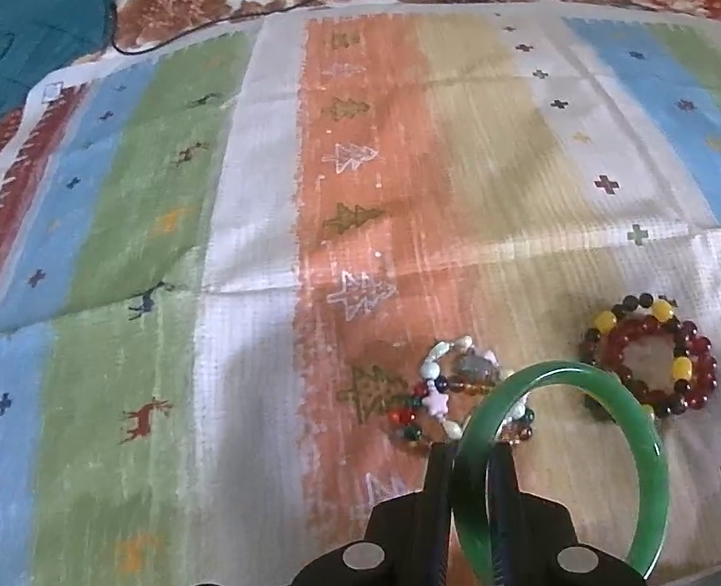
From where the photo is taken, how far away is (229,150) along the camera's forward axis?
42.1 centimetres

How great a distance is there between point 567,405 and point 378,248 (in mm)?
158

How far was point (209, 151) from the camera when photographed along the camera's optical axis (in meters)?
0.425

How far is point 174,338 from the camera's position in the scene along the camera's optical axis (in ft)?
1.020

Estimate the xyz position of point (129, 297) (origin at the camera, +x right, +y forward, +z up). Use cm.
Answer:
(-16.4, 33.7, 0.0)

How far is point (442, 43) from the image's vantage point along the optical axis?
0.508 meters

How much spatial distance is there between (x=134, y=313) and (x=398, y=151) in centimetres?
23.2

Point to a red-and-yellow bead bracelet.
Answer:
[652, 362]

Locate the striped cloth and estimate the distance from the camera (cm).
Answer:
(210, 253), 35.1 cm

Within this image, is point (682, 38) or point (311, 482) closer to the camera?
point (311, 482)

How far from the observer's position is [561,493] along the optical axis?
0.758ft

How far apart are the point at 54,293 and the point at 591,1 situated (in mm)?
736

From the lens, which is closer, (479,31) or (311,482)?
(311,482)

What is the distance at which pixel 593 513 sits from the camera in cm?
22.1

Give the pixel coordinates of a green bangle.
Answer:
[652,454]

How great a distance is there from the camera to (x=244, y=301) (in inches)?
12.74

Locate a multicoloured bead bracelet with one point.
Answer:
(439, 400)

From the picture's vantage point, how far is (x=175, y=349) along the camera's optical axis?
0.307m

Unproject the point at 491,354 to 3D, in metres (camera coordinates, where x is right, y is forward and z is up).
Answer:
(0.074, 0.283, -0.035)

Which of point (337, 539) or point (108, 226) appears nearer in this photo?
point (337, 539)

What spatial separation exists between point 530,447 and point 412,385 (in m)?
0.074
